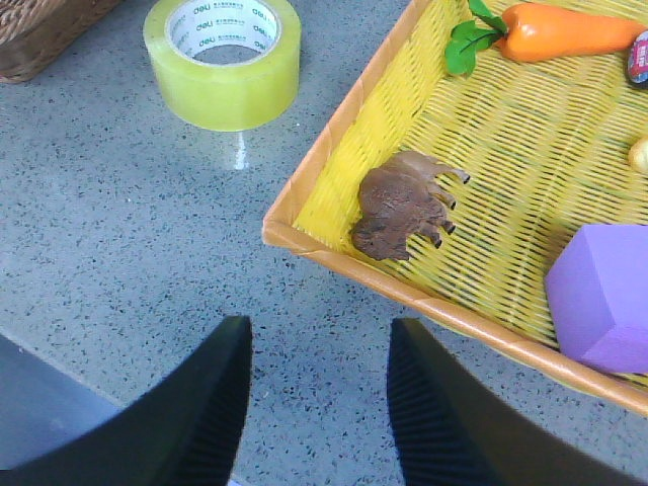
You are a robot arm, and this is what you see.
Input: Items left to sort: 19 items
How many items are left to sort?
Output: There are 19 items left to sort.
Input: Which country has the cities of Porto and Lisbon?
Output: Portugal
Input: What depth would a depth sensor at the camera report for the brown animal toy at pixel <405, 203>? Report lengths in millimeters.
Output: 292
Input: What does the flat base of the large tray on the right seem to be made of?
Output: Woven bamboo or wicker
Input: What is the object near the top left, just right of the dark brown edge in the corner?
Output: It is a roll of clear, yellowish tape.
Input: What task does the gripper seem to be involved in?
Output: Picking or sorting small objects
